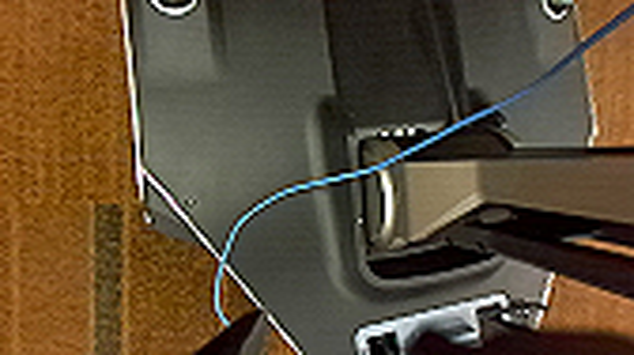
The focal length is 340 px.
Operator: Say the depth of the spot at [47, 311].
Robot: 613mm
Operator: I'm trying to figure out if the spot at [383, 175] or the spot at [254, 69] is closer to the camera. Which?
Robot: The spot at [383, 175]
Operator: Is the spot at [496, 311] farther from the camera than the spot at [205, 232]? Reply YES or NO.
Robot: YES
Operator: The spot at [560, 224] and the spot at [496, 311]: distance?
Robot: 250mm
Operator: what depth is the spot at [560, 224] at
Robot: 263mm
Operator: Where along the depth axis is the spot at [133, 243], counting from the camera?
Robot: 643mm
